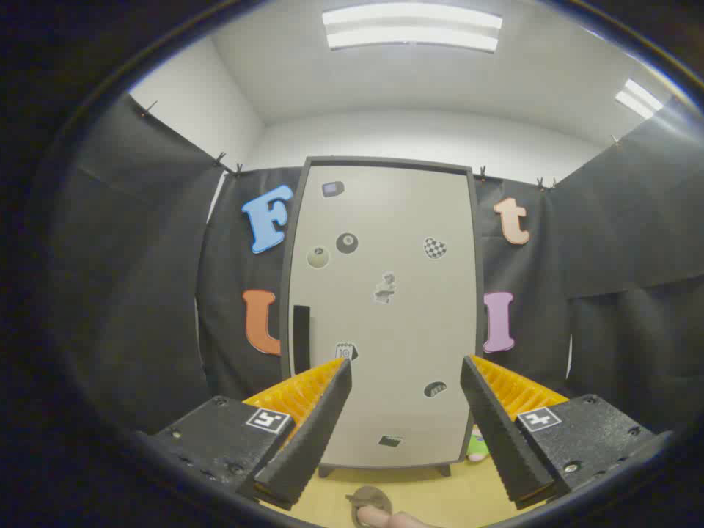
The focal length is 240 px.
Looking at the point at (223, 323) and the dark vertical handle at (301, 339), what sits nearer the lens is the dark vertical handle at (301, 339).
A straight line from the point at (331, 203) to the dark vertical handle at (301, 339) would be 31 cm long.
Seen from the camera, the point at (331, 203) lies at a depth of 48 cm.
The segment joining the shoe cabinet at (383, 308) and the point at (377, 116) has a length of 225 cm.
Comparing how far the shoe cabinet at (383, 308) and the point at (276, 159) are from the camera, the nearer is the shoe cabinet at (383, 308).
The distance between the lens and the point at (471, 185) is 47 cm.
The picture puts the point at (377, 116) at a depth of 188 cm.
